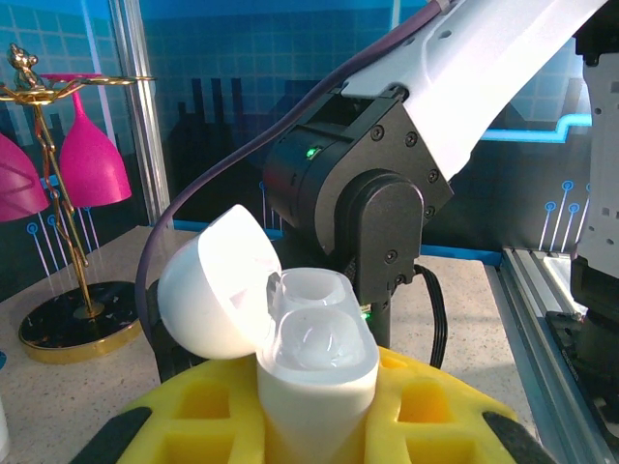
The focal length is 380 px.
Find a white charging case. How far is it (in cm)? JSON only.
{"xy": [314, 362], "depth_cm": 6.1}
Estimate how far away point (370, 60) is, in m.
0.189
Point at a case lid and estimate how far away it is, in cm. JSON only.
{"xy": [213, 290], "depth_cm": 5.6}
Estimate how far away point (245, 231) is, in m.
0.086
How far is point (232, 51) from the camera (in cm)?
69.8
